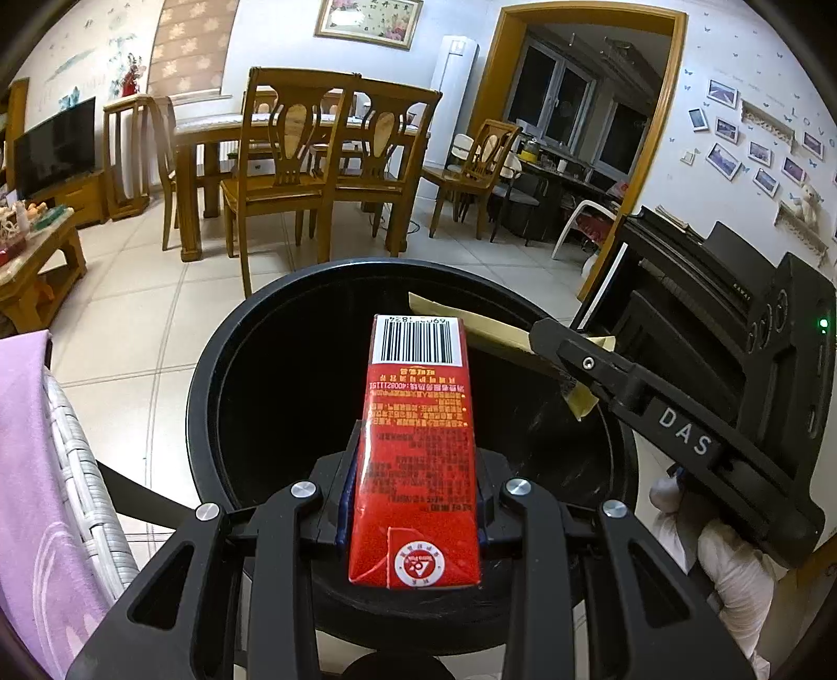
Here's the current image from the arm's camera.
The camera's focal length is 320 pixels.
Tell me whether the red carton at (414,530) has to head closer to the camera or farther from the camera to reach the round black trash bin at (280,376).
a) closer
b) farther
b

To reach the round black trash bin at (280,376), which vertical direction in the picture must the red carton at (414,530) travel?
a) down
b) up
b

With the gripper fingers opening to 0.55 inches, is the red carton at (414,530) too wide to fit between them?
a) Yes
b) No
a

The round black trash bin at (280,376) is the target. Which way does the red carton at (414,530) have to move in the image to reach it, right or left?
a) right
b) left
b

